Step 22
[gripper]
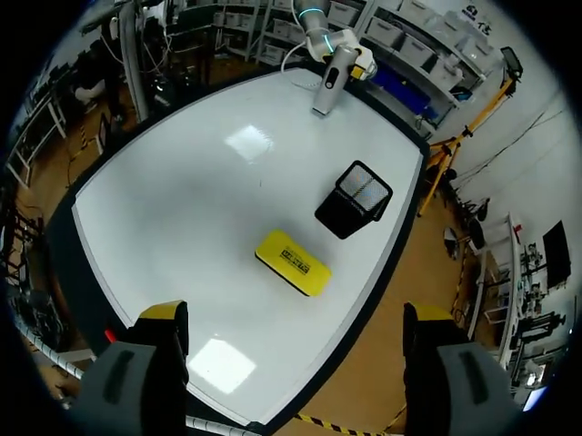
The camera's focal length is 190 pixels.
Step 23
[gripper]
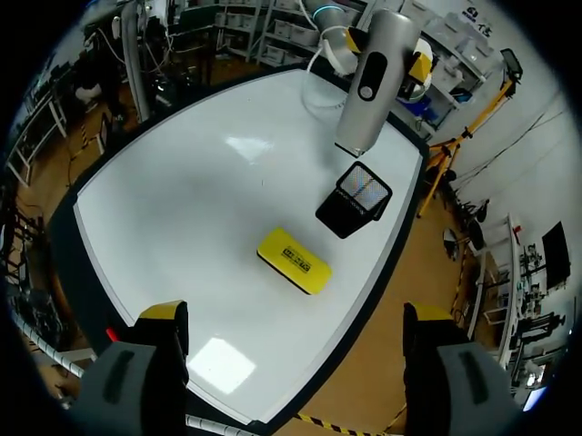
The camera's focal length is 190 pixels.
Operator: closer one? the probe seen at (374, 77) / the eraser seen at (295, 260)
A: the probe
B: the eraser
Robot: A
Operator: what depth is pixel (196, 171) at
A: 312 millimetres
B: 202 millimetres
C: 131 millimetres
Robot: A
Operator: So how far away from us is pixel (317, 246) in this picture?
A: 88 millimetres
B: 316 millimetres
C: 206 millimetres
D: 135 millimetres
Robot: B
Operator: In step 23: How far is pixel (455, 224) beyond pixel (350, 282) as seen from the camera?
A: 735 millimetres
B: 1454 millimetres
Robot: B
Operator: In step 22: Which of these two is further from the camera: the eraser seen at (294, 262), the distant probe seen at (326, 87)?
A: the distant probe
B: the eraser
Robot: A
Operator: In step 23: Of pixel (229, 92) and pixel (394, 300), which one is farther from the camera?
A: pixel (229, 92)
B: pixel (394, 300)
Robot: B
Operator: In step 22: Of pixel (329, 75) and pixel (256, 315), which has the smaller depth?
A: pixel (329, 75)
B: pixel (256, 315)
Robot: B
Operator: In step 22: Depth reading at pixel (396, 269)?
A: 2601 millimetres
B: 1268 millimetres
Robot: B
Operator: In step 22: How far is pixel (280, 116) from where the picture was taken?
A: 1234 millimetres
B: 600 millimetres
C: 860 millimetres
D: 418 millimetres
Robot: D
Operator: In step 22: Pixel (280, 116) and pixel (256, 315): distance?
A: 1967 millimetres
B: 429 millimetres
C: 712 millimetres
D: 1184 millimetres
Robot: B
